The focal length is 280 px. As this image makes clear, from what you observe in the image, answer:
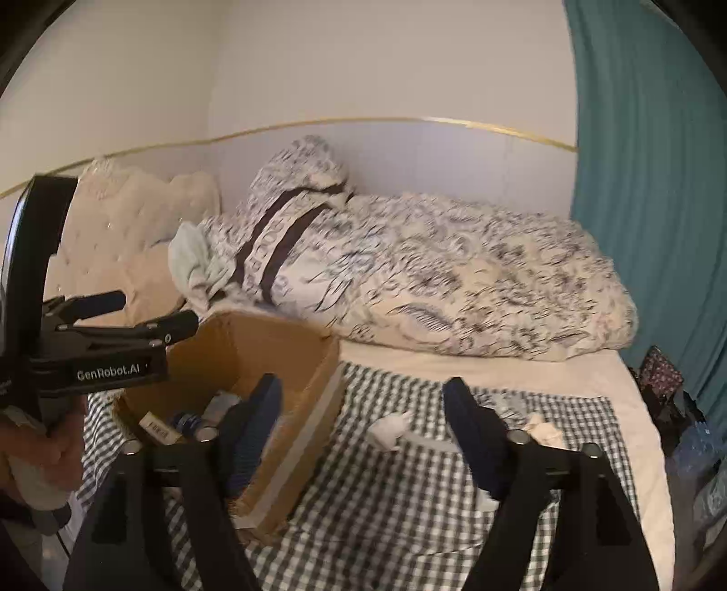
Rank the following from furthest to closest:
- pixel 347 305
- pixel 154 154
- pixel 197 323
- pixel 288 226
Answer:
pixel 154 154
pixel 288 226
pixel 347 305
pixel 197 323

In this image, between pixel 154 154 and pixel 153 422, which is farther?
pixel 154 154

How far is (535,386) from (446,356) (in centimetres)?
20.7

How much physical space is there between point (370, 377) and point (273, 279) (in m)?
0.304

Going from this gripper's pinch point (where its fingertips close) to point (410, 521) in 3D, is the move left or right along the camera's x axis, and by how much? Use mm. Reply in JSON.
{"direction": "right", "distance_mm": 58}

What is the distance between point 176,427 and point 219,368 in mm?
148

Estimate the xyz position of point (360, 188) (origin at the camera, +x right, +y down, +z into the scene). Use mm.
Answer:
(-12, -553, 1257)

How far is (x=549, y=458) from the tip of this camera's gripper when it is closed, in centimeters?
8.8

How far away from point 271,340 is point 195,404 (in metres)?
0.176

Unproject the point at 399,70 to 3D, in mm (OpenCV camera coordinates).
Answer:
(163, -1060, 932)

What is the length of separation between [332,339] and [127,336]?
288mm

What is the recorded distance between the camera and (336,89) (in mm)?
1067

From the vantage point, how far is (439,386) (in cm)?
49.8

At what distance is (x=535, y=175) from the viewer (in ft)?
3.088

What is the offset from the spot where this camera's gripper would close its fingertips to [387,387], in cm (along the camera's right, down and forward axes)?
(4.4, 11.4, 37.0)

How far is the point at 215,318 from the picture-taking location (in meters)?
0.425

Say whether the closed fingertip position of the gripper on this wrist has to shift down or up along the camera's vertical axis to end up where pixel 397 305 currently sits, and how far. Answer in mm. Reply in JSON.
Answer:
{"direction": "up", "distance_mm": 37}

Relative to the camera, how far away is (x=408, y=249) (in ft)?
2.034

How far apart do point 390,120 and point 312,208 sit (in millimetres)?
734

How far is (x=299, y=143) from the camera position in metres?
0.951

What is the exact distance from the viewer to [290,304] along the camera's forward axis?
0.613 meters

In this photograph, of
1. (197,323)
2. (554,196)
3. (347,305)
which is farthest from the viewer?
(554,196)

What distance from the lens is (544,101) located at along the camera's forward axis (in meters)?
0.761

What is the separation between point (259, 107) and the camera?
1.230 m

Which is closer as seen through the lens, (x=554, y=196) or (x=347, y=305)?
(x=347, y=305)

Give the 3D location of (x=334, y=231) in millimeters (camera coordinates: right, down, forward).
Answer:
(-67, -173, 643)

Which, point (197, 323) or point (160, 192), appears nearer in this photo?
point (197, 323)
